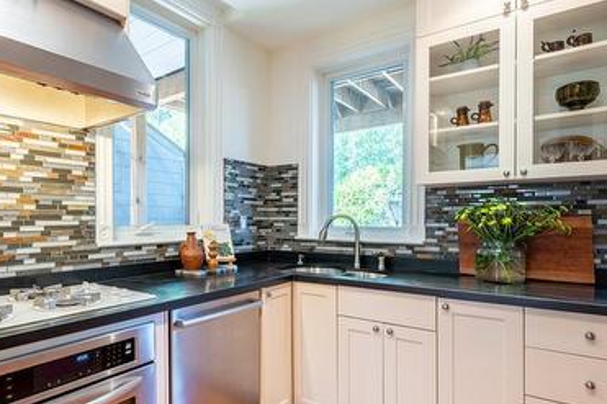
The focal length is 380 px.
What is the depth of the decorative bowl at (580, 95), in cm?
168.0
